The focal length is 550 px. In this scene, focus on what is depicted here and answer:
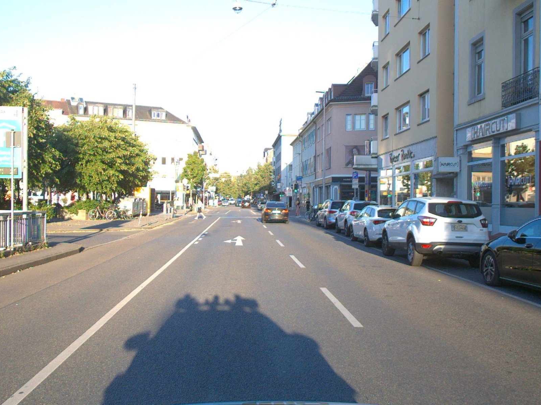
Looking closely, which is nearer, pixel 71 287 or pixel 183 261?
pixel 71 287

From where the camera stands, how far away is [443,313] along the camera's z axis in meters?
7.69

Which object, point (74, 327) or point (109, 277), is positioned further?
point (109, 277)

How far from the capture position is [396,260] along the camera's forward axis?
1503 centimetres

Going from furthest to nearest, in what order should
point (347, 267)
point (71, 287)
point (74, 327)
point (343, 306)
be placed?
1. point (347, 267)
2. point (71, 287)
3. point (343, 306)
4. point (74, 327)

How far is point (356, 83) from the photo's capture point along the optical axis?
189 ft

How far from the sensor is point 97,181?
36898 millimetres

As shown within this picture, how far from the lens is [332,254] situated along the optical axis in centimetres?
1605

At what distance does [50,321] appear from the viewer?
694cm

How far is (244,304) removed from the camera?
8.01m

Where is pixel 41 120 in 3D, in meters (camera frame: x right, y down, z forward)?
(-12.04, -4.12, 28.34)

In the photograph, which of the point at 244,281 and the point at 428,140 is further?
the point at 428,140

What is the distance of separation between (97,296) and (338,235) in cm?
1743

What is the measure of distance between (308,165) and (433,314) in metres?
67.5

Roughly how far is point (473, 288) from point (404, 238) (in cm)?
479

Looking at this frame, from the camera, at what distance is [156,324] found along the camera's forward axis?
675 centimetres

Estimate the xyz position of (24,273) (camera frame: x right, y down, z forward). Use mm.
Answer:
(-5497, 1510, 12068)

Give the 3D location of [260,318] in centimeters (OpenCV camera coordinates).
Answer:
(-13, 145, 717)

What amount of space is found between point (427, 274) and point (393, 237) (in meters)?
3.89

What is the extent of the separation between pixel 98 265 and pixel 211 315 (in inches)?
263

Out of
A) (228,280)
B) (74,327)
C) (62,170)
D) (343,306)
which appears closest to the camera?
(74,327)

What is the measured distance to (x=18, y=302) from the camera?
8240 millimetres

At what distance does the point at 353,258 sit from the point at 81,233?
51.3ft
